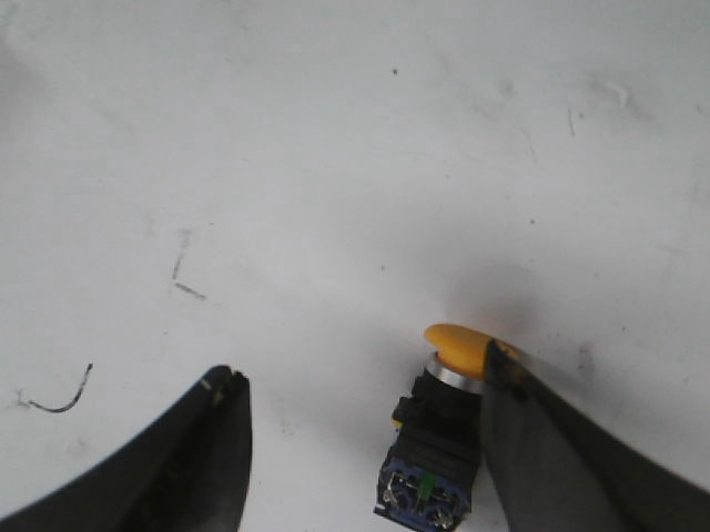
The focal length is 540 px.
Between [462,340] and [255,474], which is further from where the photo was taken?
[255,474]

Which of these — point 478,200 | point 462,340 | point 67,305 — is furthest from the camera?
point 67,305

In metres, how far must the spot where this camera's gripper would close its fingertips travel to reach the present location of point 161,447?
0.047

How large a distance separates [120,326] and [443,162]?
17.3cm

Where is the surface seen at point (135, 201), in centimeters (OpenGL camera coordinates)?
(-10.5, 2.5, -26.8)

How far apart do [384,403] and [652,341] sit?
113 millimetres

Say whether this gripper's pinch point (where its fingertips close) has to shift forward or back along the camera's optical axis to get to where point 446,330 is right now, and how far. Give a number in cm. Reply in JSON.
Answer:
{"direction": "forward", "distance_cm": 10.1}

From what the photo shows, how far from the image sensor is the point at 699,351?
217 millimetres

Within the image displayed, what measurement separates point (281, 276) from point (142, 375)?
0.085 meters

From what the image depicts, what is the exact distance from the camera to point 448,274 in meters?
0.238

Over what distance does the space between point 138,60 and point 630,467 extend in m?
0.269

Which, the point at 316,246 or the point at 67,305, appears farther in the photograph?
the point at 67,305

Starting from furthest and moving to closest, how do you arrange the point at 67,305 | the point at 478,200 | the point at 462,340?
the point at 67,305
the point at 478,200
the point at 462,340

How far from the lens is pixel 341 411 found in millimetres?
247

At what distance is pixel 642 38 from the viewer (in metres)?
0.221

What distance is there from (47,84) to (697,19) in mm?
296

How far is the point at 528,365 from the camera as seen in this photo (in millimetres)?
231

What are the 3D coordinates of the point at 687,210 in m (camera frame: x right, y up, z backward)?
(0.133, 0.017, -0.218)

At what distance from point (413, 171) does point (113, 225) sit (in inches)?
5.85

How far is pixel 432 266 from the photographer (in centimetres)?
23.9

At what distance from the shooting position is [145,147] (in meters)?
0.267

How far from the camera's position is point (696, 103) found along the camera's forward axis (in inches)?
8.54

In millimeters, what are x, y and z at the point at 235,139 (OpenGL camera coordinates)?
(-55, 54, -258)

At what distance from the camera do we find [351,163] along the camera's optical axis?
0.808 feet

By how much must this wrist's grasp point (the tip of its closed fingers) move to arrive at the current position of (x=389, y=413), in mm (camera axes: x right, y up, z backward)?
(14, -40, -126)

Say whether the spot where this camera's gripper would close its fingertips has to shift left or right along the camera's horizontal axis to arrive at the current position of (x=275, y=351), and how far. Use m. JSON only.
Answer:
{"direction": "left", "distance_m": 0.038}

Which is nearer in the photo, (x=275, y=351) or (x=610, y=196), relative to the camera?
(x=610, y=196)
